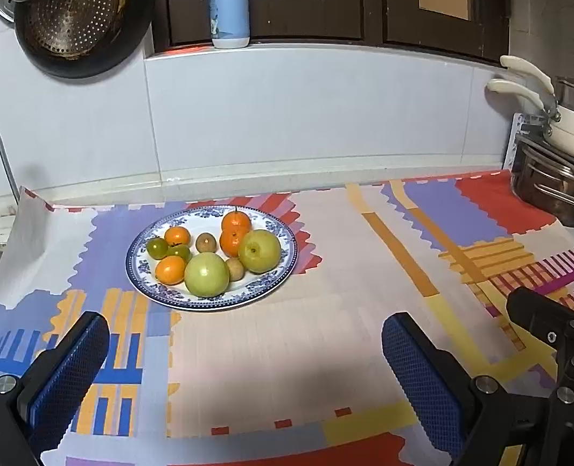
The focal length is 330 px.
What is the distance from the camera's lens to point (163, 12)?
420 mm

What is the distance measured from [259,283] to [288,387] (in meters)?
0.129

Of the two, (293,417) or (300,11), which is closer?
(293,417)

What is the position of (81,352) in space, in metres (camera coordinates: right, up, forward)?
(-0.060, -0.036, 0.080)

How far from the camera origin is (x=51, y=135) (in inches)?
16.52

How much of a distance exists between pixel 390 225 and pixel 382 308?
0.594ft

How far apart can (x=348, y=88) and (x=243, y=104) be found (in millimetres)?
171

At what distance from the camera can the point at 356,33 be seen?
0.501 m

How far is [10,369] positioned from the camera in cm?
23.1

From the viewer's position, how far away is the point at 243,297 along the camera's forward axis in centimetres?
34.3

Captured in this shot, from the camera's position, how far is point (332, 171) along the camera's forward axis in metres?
0.555

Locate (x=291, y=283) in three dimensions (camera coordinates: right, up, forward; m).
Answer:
(0.005, -0.059, 0.380)

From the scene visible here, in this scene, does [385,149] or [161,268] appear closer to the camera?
[161,268]

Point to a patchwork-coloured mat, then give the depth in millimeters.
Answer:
[302,366], 284 millimeters

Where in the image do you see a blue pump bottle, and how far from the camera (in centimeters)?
[229, 2], 38.8 centimeters

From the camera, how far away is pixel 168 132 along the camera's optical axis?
472 mm

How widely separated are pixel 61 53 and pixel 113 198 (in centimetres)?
25.5

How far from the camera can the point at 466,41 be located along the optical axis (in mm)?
537
